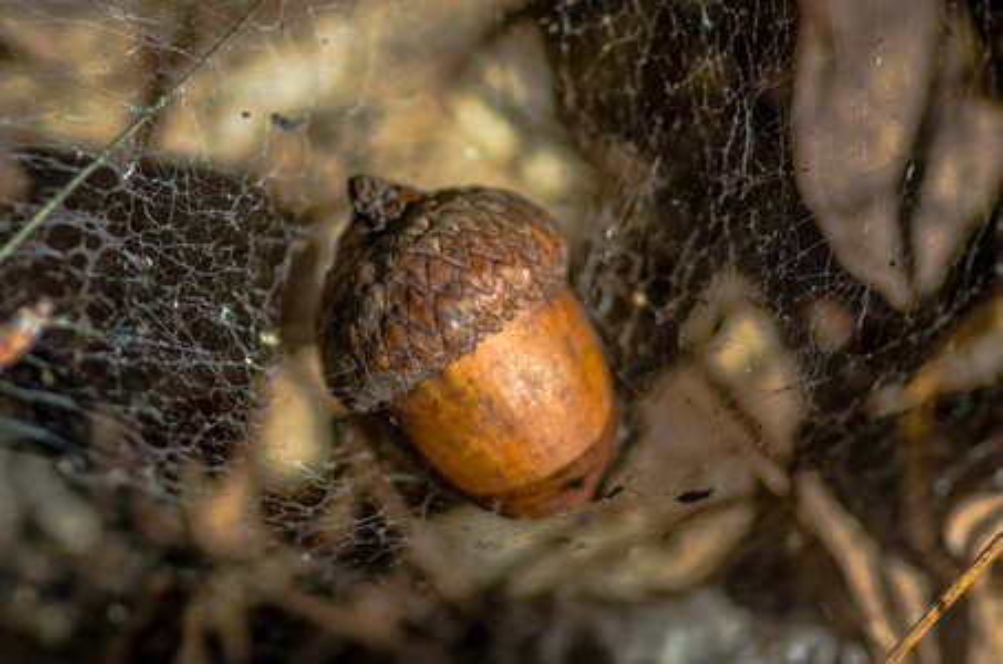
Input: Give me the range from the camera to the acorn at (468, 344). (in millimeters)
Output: 58 millimeters
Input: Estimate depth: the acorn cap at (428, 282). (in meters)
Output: 0.058 meters
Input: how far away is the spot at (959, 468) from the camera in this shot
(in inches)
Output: 3.0 inches
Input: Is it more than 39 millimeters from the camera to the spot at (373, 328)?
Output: Yes
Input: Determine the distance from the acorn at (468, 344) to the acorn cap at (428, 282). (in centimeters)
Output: 0.4 centimeters
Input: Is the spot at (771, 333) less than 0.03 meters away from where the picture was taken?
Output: No
